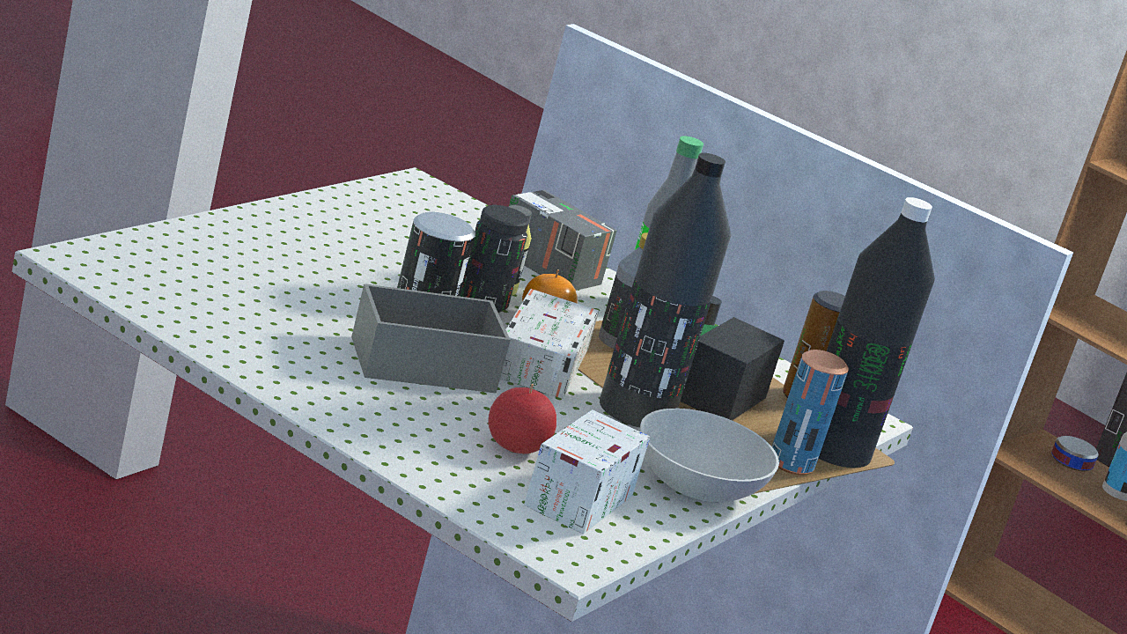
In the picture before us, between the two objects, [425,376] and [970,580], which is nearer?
[425,376]

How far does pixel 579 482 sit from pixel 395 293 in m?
0.39

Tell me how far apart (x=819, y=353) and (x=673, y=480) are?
0.25 meters

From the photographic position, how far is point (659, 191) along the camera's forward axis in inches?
102.82

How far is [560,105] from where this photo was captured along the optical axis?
314.7 centimetres

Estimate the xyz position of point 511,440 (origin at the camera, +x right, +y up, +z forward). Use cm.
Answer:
(-5.4, -12.9, 220.9)

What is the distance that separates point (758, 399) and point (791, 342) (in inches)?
19.86

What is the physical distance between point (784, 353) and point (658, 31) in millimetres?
3102

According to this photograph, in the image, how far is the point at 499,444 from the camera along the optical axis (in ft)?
7.31

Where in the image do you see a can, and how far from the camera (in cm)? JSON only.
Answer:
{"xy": [809, 411], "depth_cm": 232.4}

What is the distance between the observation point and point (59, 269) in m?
2.36

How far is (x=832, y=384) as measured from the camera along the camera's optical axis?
231.2cm

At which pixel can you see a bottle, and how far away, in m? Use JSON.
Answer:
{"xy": [669, 298], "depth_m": 2.305}

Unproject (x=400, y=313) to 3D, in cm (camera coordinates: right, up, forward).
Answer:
(-18.4, 0.4, 239.1)

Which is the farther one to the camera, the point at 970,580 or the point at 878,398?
the point at 970,580

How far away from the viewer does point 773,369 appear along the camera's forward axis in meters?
2.50

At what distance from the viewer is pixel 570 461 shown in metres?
2.10

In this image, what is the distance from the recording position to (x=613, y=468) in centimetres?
211.7

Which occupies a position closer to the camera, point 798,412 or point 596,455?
point 596,455
